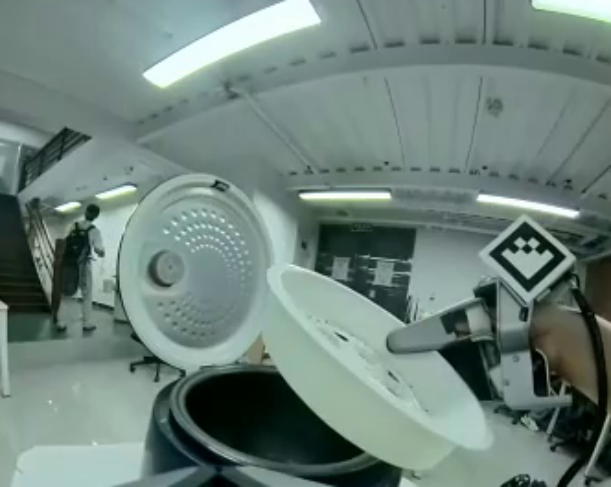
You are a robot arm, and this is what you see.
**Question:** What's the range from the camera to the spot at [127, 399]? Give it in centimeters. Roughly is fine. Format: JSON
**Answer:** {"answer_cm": 173}

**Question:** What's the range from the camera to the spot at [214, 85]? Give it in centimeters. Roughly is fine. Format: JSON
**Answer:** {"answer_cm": 248}

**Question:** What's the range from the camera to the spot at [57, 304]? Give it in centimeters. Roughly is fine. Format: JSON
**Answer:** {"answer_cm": 300}

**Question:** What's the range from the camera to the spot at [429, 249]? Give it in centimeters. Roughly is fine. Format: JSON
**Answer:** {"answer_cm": 489}

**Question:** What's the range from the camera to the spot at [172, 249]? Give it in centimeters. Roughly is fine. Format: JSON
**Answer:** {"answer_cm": 32}

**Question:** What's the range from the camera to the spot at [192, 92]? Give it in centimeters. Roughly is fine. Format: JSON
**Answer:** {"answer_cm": 256}

